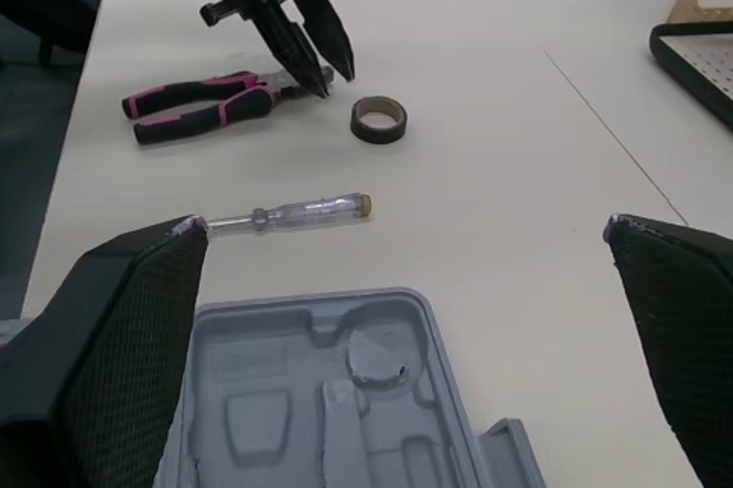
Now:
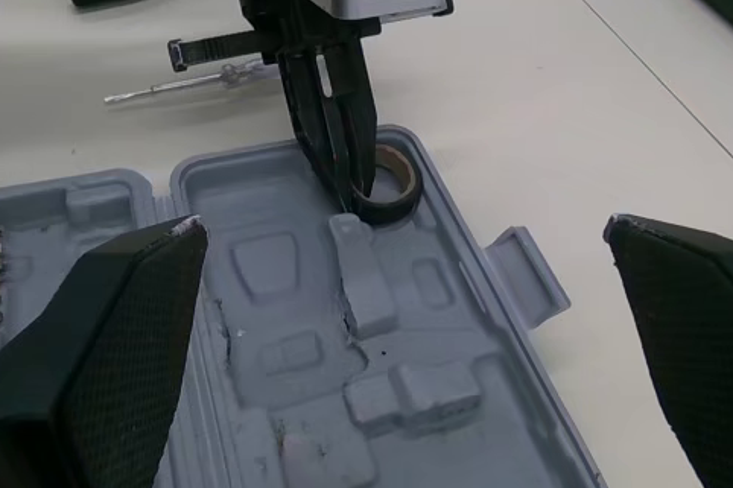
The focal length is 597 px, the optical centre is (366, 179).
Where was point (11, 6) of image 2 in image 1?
[86, 141]
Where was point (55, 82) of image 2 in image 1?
[106, 215]
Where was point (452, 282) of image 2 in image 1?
[442, 465]
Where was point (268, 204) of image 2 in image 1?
[270, 358]
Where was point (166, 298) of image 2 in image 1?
on the gripper
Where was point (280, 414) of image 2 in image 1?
out of view
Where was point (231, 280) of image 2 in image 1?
[219, 437]
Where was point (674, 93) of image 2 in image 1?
hidden
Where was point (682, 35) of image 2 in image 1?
out of view
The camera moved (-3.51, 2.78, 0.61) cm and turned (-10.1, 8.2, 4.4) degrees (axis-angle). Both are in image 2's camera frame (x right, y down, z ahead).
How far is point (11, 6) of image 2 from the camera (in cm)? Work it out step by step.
Same point in image 1: (86, 141)
Lens distortion: small
With the camera's turn undone = (86, 141) rotated by (10.1, -8.2, -4.4) degrees = (-42, 53)
Parallax in x = -42 - 11 = -53 px
Pixels from centre = -42 - 366 = -408 px
Depth = (focal length * move right - pixels from centre * move ahead) / parallax = (597 * (-3.51) - (-408) * 0.61) / (-53) = (-2095.47 - (-248.88)) / (-53) = -1846.59 / (-53) = 34.8 cm
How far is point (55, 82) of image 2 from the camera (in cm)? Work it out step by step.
Same point in image 1: (106, 215)
Lens distortion: small
With the camera's turn undone = (106, 215) rotated by (10.1, -8.2, -4.4) degrees = (-4, 133)
Parallax in x = -4 - 55 = -59 px
Pixels from centre = -4 - 366 = -370 px
Depth = (focal length * move right - pixels from centre * move ahead) / parallax = (597 * (-3.51) - (-370) * 0.61) / (-59) = (-2095.47 - (-225.7)) / (-59) = -1869.77 / (-59) = 31.7 cm
